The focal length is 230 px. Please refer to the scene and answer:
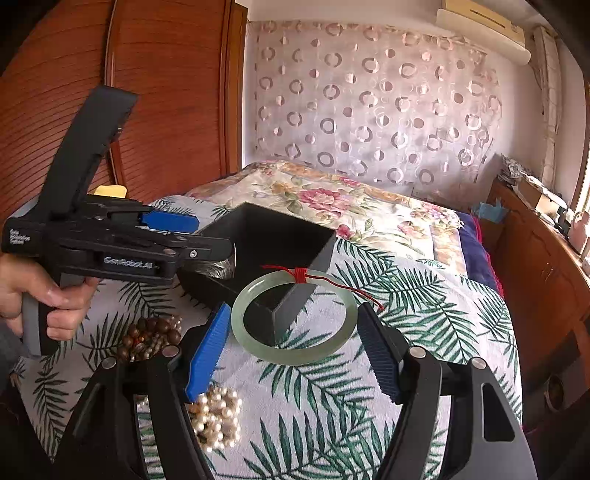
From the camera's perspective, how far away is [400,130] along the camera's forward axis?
1561 millimetres

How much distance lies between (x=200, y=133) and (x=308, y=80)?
1215 millimetres

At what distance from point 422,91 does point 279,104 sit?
1295 mm

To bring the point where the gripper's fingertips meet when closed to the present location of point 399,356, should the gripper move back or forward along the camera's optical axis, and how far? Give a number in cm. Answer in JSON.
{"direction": "back", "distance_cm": 5.8}

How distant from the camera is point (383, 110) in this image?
1529mm

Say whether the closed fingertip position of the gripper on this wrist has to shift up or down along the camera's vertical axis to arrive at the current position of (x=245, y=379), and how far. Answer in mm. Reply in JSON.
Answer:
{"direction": "down", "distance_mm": 72}

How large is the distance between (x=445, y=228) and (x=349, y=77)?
1457mm

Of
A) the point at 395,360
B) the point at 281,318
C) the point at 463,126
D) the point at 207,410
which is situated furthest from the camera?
the point at 463,126

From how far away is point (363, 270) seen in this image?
28.0cm

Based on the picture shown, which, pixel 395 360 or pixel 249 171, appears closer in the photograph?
pixel 395 360

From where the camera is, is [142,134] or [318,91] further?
[318,91]

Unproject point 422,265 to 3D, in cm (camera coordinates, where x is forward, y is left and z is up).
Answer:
(29.0, -18.4, -2.4)

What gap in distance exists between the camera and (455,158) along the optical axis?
1.45 m

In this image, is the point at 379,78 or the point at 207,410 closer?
the point at 207,410

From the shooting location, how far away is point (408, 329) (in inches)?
8.15

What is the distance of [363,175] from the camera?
192.4 centimetres

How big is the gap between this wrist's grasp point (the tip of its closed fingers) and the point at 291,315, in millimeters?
73

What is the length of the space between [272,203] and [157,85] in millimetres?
792

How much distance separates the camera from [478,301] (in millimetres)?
232

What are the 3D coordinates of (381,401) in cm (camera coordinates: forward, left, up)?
(14.8, -7.3, -12.7)

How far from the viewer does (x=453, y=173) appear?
1523mm

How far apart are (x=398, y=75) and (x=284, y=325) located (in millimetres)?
2031

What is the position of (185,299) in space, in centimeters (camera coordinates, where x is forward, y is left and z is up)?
(22.8, 12.1, -5.6)

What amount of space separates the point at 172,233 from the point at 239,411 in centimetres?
13.9

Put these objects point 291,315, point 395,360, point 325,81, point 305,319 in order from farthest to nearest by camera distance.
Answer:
point 325,81
point 305,319
point 291,315
point 395,360

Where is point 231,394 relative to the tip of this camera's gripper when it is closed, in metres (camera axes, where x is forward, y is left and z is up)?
(0.018, 0.050, -0.077)

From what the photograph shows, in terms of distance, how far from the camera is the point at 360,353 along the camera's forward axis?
18.8 centimetres
